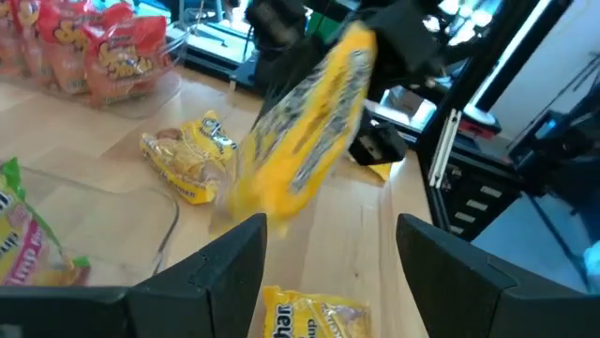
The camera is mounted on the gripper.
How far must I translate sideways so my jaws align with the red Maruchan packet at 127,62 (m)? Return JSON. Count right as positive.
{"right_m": -0.262}
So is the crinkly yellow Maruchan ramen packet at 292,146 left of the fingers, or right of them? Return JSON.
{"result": "left"}
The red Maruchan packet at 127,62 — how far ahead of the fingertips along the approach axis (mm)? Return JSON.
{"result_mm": 361}
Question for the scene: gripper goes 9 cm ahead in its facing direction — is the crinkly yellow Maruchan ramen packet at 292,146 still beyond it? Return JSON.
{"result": false}
